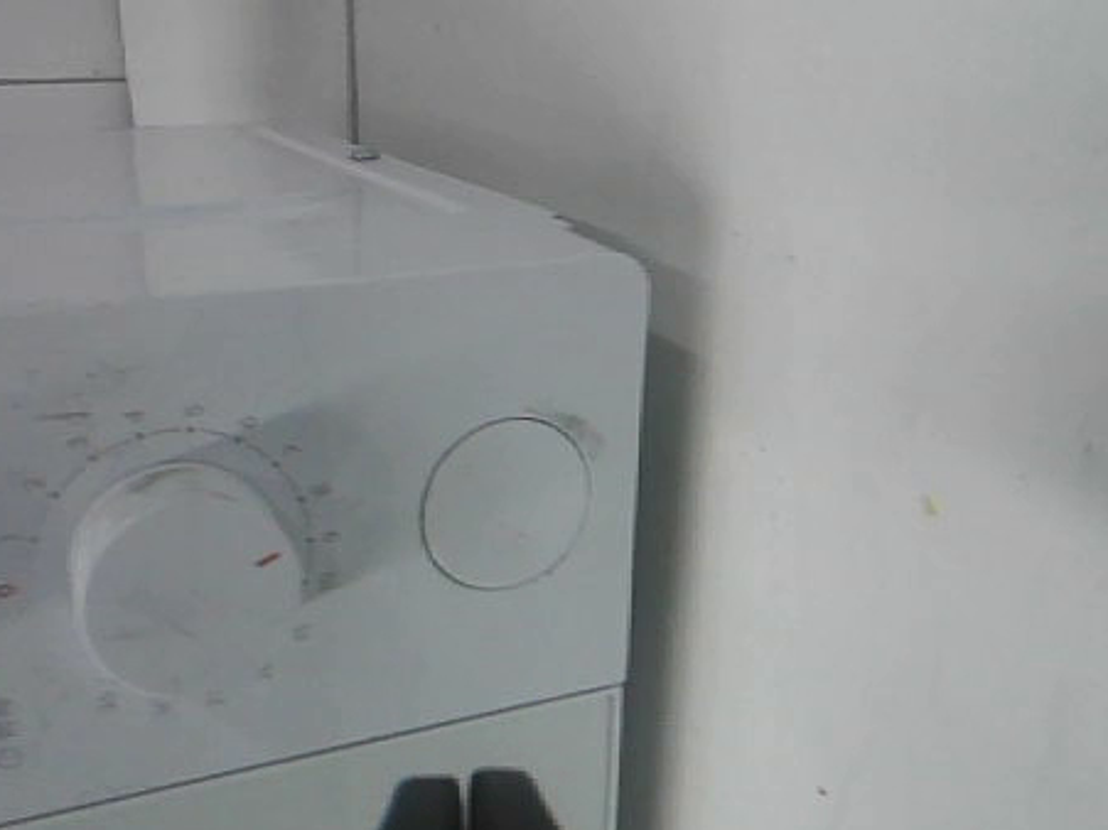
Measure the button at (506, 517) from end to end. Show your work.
Actual size: about 3.4 cm
Edge pixels: (506, 418), (506, 588)
Size in the image = 588 - 418 = 170 px
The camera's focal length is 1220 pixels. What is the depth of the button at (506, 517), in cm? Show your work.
Depth = focal length * actual size / size in the image = 1220 * 3.4 / 170 = 24.4 cm
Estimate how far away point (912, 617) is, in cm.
19.1
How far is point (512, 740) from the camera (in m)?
0.257
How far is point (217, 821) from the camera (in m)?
0.240
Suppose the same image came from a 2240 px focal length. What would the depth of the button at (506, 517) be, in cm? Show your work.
Depth = focal length * actual size / size in the image = 2240 * 3.4 / 170 = 44.8 cm
